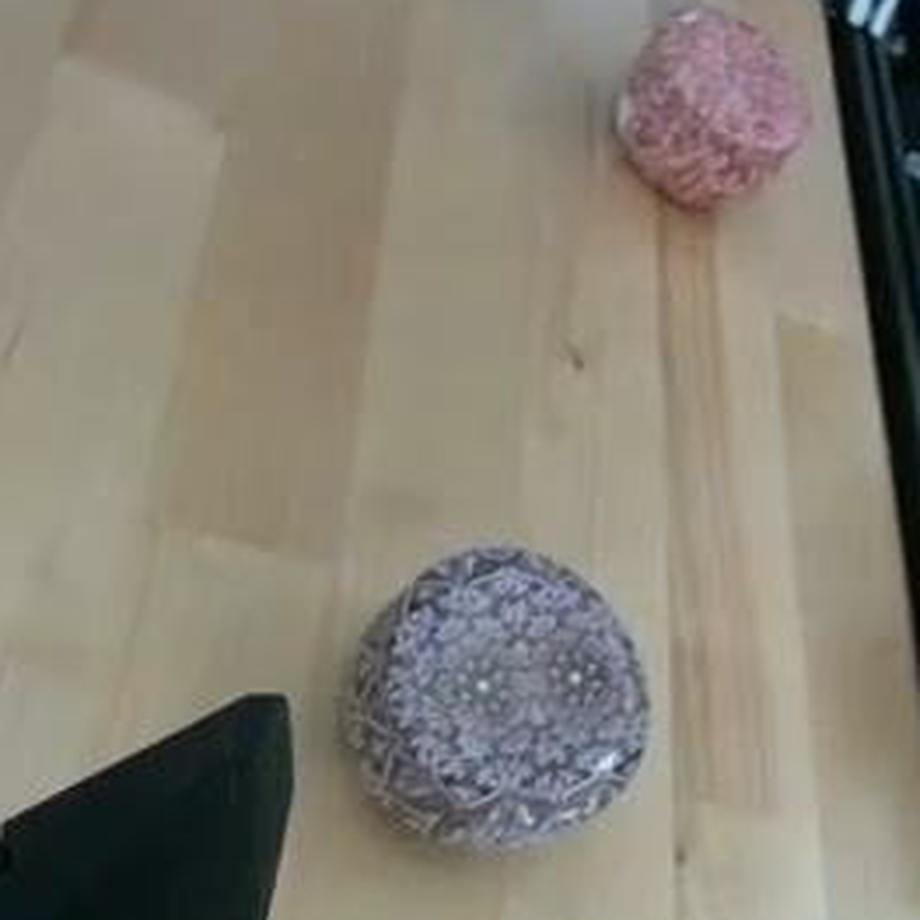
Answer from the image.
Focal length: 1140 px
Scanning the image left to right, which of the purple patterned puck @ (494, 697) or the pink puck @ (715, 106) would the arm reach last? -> the pink puck
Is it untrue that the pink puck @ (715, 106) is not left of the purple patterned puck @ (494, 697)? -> no
